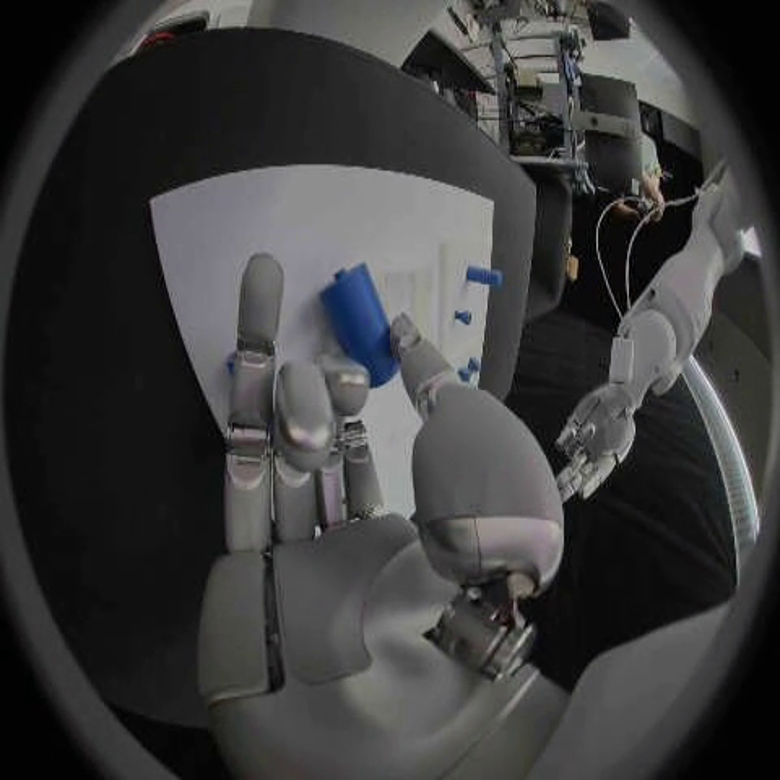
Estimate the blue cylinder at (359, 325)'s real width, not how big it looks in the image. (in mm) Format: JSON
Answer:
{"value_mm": 33}
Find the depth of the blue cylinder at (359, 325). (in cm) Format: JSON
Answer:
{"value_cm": 12.3}
